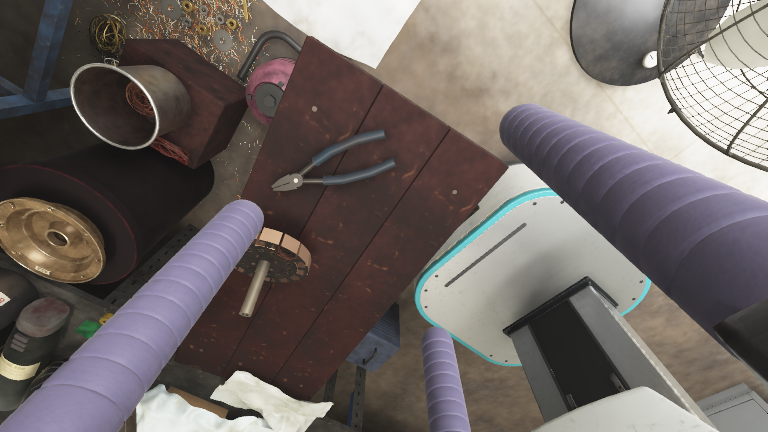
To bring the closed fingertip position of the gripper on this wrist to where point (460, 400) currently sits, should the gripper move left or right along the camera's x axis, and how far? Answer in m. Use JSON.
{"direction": "right", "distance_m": 0.026}

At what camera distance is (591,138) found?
6.7 centimetres

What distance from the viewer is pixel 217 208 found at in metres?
0.98

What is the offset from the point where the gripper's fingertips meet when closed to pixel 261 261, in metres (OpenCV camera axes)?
(-0.201, 0.063, 0.346)

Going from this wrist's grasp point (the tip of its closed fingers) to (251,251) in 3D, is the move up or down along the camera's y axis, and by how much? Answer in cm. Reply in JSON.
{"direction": "down", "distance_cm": 4.5}

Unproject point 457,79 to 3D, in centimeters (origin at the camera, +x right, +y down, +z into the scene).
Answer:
(18.8, -34.8, 78.3)

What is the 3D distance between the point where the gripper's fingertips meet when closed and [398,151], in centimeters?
32.5

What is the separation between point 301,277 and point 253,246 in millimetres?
104

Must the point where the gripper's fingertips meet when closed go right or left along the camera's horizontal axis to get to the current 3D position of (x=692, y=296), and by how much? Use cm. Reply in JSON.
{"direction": "right", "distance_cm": 3.3}

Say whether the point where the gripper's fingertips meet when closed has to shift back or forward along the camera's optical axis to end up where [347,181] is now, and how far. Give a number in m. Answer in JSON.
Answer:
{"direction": "forward", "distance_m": 0.319}

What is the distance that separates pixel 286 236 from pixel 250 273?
13.7 cm

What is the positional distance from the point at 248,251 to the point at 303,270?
0.294 feet

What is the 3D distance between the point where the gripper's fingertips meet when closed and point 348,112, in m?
0.33

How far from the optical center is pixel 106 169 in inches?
24.19

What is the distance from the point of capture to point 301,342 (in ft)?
2.17

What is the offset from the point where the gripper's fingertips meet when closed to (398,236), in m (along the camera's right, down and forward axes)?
(0.018, 0.026, 0.381)

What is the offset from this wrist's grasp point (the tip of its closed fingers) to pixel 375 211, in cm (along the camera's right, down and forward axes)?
(-2.0, -1.6, 35.8)

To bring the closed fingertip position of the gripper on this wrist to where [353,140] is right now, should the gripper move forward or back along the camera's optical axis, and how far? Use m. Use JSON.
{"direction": "forward", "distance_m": 0.288}

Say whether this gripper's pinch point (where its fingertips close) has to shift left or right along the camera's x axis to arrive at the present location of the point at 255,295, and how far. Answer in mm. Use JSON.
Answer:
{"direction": "left", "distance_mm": 197}

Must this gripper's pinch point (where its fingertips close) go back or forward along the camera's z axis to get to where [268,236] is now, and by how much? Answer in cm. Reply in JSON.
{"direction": "forward", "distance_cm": 30.8}
